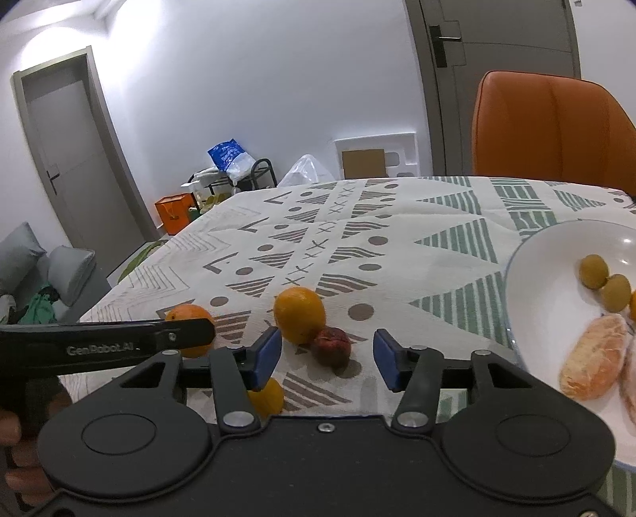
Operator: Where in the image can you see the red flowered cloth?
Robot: I don't see any red flowered cloth in this image.
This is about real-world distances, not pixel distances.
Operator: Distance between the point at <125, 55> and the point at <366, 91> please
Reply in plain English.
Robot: About 210.7 cm apart.
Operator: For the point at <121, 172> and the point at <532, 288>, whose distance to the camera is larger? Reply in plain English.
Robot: I'd go with the point at <121, 172>.
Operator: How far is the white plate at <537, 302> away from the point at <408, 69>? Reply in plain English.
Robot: I get 149.4 cm.
